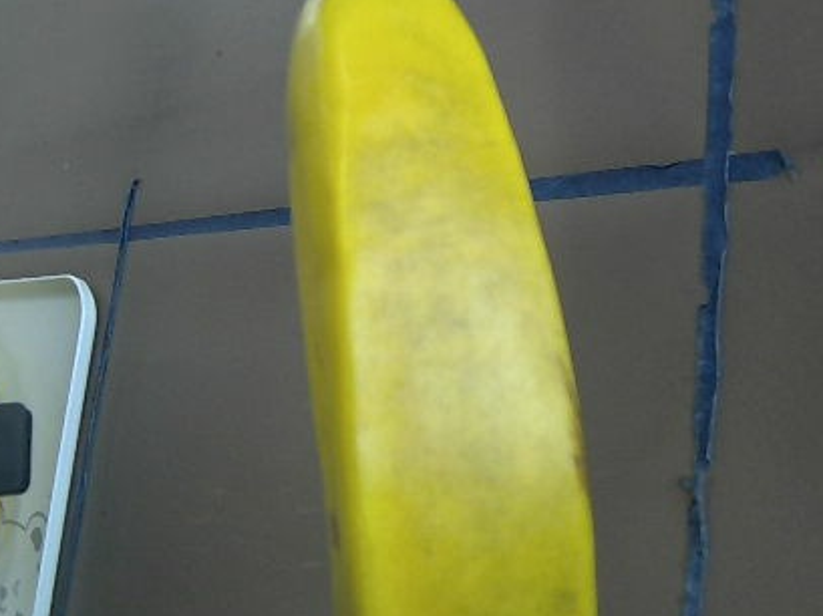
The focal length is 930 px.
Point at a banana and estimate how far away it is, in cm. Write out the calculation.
Location: (437, 345)
Edge pixels: (308, 360), (565, 332)
Size in the image = √((565 - 308)² + (360 - 332)²) = 259 px
True size ≈ 3.3 cm
Depth = focal length · true size / size in the image = 930 · 3.3 / 259 = 11.8 cm
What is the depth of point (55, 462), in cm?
60.7
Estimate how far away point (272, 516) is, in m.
0.46
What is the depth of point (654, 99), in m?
0.35
